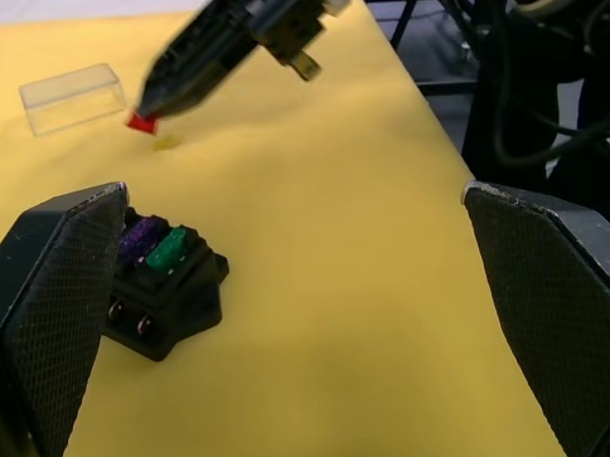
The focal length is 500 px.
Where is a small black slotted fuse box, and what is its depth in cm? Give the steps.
Position in the image: (169, 275)
Opposite edges: (156, 361), (179, 227)
Span in pixels = √((179 − 156)² + (361 − 227)²) = 136 px
Real span ≈ 4.5 cm
Depth = focal length × real span / span in pixels = 500 × 4.5 / 136 = 16.5 cm
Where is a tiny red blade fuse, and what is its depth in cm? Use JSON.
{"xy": [144, 124], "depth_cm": 25.8}
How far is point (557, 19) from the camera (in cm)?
26.1
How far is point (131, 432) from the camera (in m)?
0.148
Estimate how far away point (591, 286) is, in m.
0.064
